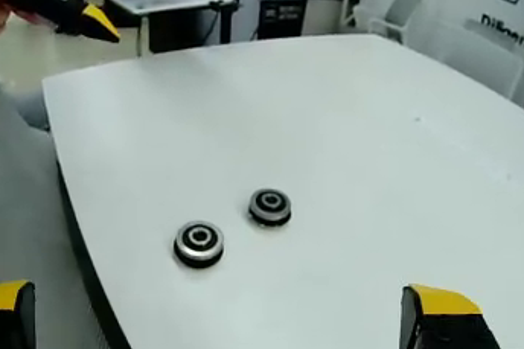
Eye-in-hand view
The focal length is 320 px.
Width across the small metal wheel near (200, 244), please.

Approx. 1.6 inches

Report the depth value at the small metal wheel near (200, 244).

Approx. 10.3 inches

